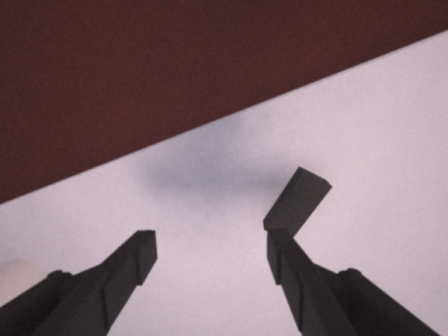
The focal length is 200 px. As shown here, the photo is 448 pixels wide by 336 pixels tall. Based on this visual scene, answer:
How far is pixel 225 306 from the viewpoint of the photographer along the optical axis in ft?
0.974

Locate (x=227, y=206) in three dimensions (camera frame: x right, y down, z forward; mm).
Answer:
(5, 47, 244)

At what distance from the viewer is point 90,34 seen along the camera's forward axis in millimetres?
780

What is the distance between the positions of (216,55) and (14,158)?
1141 mm

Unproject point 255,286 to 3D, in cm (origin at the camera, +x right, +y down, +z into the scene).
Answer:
(4.4, 16.6, 27.8)

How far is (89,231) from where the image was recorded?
28.7cm

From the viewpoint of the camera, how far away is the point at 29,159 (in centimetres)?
99.9

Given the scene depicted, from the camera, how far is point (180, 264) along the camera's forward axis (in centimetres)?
28.3

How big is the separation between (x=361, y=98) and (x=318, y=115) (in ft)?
0.130

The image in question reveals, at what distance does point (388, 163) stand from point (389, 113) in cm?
5.0

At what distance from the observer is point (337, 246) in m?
0.242

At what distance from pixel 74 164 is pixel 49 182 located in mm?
204

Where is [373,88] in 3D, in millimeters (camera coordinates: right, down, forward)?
(138, -73, 187)

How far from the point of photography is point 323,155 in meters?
0.211

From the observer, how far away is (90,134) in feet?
2.994

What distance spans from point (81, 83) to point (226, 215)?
94.9 cm

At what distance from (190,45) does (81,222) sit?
0.709m

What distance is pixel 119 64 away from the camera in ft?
2.624
